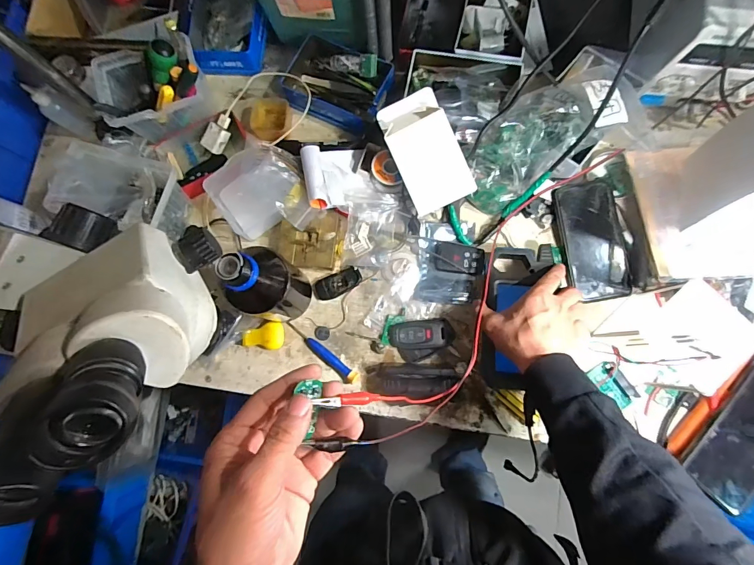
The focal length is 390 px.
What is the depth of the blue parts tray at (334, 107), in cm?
57.8
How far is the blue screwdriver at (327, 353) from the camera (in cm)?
53.3
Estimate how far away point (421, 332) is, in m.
0.516
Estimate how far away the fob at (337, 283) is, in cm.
55.0
